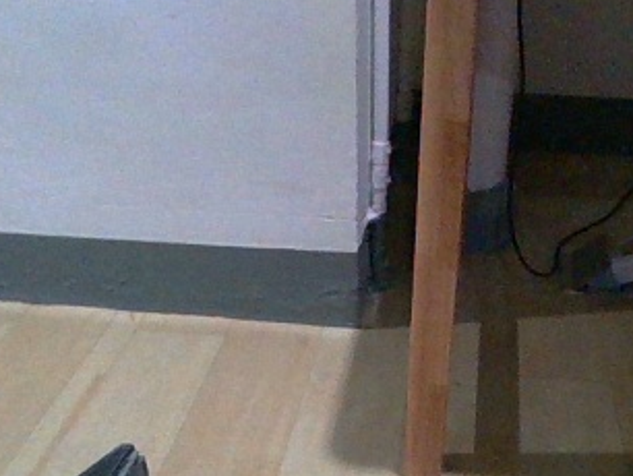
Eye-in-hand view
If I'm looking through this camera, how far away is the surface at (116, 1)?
Roughly 38.3in.
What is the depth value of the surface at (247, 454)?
Roughly 34.1in.
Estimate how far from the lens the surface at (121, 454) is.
Roughly 3.8in.
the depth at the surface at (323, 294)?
Roughly 43.6in.
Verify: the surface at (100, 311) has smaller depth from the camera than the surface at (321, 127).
No.
